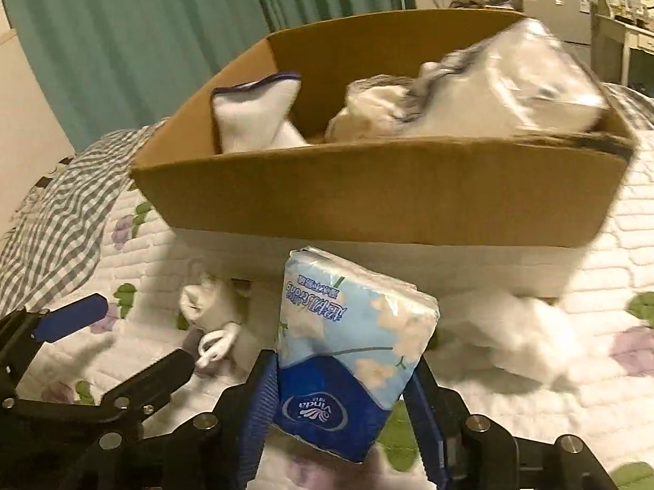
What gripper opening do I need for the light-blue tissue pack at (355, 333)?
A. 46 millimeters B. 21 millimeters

A

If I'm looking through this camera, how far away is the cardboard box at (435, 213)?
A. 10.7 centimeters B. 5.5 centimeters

A

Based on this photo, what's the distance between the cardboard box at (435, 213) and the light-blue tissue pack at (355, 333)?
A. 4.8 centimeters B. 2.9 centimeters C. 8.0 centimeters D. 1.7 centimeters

A

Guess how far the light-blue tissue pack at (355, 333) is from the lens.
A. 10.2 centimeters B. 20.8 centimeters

A

